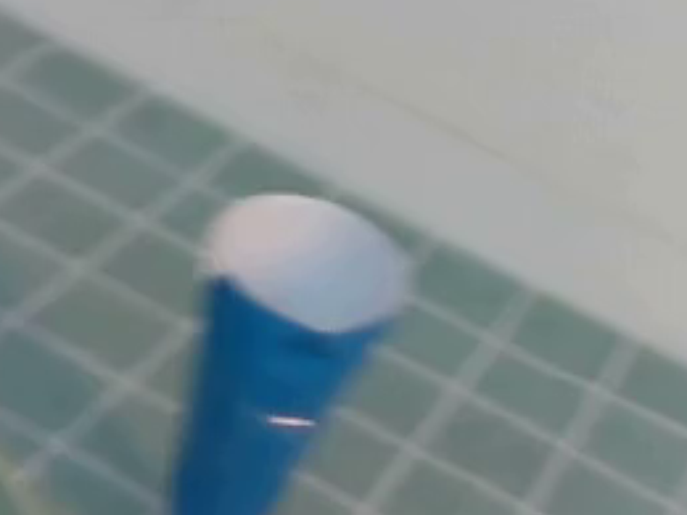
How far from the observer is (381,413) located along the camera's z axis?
1.950ft

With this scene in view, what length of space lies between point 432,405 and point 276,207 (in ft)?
0.58

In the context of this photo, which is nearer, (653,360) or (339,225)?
(339,225)

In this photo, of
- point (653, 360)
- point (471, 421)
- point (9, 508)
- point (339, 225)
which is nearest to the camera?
point (9, 508)

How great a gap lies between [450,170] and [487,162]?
18 mm

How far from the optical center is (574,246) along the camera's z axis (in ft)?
2.21

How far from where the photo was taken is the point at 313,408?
437mm

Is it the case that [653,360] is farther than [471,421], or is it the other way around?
[653,360]

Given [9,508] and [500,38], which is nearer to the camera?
[9,508]

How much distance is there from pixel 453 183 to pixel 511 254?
1.59 inches

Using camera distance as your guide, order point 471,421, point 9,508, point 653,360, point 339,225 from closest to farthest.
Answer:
point 9,508, point 339,225, point 471,421, point 653,360

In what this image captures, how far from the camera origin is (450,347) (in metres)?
0.64

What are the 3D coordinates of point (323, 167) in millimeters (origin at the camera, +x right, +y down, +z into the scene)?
(-9, -40, 712)

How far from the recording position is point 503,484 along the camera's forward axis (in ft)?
1.90

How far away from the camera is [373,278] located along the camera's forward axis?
1.448ft

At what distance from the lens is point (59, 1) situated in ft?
2.42

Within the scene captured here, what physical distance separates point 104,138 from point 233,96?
6.5 cm

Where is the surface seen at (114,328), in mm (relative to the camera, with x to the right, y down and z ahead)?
(-83, 26, 589)

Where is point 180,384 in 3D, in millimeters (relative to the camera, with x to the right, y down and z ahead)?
(-58, 45, 575)

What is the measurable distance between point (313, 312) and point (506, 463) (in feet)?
0.59

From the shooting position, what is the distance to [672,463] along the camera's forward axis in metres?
0.62

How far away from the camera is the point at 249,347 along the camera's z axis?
420mm

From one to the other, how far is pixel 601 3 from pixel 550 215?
98 mm
